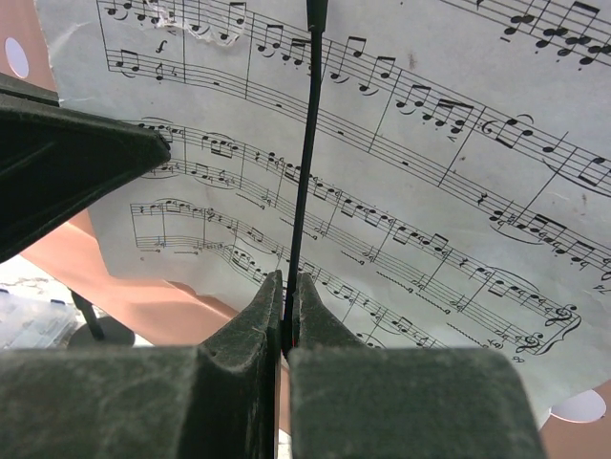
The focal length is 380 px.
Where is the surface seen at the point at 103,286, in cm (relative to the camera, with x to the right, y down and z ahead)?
(-11.8, 3.1, 21.4)

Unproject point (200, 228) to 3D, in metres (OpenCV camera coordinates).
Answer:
(-0.052, -0.002, 0.179)

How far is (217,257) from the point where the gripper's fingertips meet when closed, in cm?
5.5

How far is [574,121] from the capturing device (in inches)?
4.42

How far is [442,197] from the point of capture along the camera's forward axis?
13.6 cm

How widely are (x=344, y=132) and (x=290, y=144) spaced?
2.3 centimetres

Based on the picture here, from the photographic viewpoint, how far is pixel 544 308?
0.14m

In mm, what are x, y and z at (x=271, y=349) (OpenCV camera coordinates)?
(-8, 25, 81)

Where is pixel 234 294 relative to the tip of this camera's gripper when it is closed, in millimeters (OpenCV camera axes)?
(-33, 12, 45)

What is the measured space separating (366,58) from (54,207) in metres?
0.12

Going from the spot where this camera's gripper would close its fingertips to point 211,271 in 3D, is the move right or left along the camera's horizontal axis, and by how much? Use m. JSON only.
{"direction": "left", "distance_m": 0.044}

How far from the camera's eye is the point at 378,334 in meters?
0.17

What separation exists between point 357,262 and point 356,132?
56 millimetres

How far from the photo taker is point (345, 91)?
133mm

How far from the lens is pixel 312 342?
0.08 m

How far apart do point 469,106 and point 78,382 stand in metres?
0.13

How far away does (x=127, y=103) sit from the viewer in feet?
0.46

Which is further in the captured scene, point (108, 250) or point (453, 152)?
point (108, 250)

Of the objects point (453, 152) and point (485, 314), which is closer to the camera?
point (453, 152)

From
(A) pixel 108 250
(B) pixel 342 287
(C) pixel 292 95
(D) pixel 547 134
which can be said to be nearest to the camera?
(D) pixel 547 134

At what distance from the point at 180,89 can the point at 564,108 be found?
131mm

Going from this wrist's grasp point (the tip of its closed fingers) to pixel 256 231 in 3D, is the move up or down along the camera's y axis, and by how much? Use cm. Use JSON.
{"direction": "up", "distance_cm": 2.0}

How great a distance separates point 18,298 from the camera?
69.5 centimetres

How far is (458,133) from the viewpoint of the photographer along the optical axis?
0.409 ft

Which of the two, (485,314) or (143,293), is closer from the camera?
(485,314)

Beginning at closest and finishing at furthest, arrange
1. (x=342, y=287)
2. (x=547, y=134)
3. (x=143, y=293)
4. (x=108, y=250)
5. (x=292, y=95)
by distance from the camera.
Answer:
(x=547, y=134), (x=292, y=95), (x=342, y=287), (x=108, y=250), (x=143, y=293)

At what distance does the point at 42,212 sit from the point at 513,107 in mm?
166
